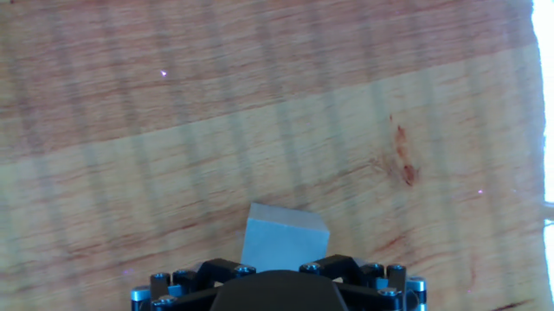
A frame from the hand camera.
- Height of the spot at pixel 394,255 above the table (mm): 0
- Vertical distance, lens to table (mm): 320
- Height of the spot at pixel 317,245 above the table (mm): 98
